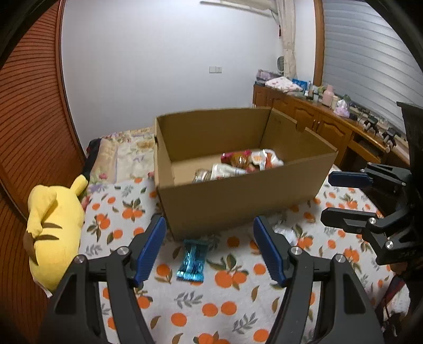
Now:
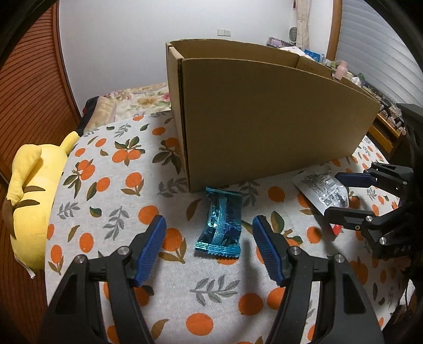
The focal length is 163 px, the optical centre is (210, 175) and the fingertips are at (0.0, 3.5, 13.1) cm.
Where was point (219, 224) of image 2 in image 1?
[189, 262]
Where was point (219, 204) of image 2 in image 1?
[190, 250]
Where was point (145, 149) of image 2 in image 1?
[145, 209]
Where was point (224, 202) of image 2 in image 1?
[194, 249]
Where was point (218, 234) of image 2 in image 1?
[189, 267]
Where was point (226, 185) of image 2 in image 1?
[199, 236]
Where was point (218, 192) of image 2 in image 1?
[191, 243]
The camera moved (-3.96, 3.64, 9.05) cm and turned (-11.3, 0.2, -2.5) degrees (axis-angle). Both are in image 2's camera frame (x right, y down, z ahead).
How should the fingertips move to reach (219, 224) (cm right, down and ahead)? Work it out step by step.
In image 1: (189, 262)
Lens distortion: too large to triangulate
Depth by eye ≈ 12.3 cm
Right of the camera = (x - centre x) * depth / focal length = (219 - 210) * 12.3 / 163 = 0.7 cm
Down from the camera = (y - centre y) * depth / focal length = (224 - 175) * 12.3 / 163 = 3.7 cm
From the fingertips = (right, down, depth) - fingertips = (0.7, 3.7, 12.3) - (0.0, 3.5, 13.1) = (0.7, 0.2, -0.8) cm
Between the fingers? yes
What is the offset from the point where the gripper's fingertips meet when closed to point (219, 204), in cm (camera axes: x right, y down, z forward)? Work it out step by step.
In image 1: (190, 250)
Lens distortion: small
With the camera's turn undone = (190, 250) rotated by (11.3, -0.2, 2.5) degrees = (188, 213)
Parallax in x = 188 - 219 = -31 px
Pixels from centre = 188 - 210 = -22 px
Depth = (focal length * move right - pixels from centre * move ahead) / parallax = (163 * (-3.96) - (-22) * 9.05) / (-31) = (-645.48 - (-199.1)) / (-31) = -446.38 / (-31) = 14.4 cm
Right of the camera = (x - centre x) * depth / focal length = (219 - 210) * 14.4 / 163 = 0.8 cm
Down from the camera = (y - centre y) * depth / focal length = (204 - 175) * 14.4 / 163 = 2.6 cm
From the fingertips = (right, down, depth) - fingertips = (0.8, 2.6, 14.4) - (0.0, 3.5, 13.1) = (0.8, -0.9, 1.3) cm
Between the fingers? no
